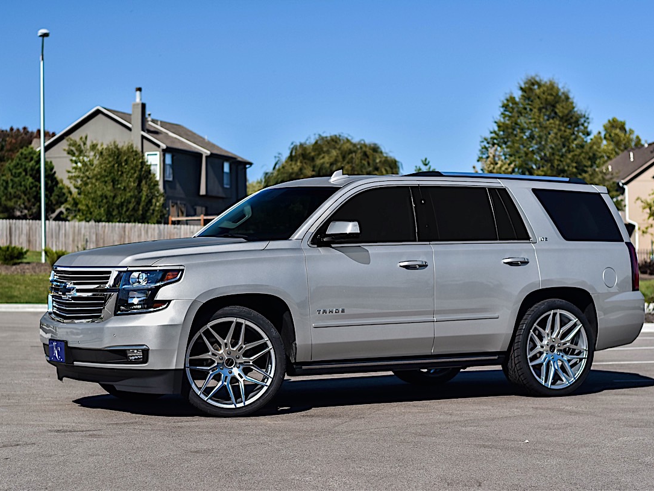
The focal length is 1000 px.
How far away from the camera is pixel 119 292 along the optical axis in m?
8.07

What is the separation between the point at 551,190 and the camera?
10314mm

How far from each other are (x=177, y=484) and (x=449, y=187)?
475 cm

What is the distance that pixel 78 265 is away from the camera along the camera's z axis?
27.7ft

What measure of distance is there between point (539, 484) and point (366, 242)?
3520mm

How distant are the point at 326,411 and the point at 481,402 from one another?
5.21ft

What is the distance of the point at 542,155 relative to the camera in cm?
7358

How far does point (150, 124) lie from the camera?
67.5m

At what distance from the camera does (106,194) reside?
52.6m

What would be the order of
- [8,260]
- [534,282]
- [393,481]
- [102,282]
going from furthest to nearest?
[8,260] → [534,282] → [102,282] → [393,481]

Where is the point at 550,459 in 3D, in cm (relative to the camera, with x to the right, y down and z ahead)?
(148, 142, 667)

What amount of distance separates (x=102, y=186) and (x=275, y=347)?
45789mm

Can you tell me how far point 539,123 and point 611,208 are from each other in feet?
210

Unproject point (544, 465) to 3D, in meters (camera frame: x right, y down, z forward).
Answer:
(1.40, 1.42, 6.48)

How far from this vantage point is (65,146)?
65.5 m

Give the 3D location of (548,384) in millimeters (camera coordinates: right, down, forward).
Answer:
(2160, 1356, 9799)

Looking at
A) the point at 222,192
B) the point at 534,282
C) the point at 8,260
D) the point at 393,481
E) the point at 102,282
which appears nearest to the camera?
the point at 393,481

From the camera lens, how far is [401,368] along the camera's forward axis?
912 centimetres

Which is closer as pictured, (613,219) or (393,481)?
(393,481)

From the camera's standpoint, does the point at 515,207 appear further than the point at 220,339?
Yes

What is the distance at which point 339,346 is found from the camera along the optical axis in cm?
875

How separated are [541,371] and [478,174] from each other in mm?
2051
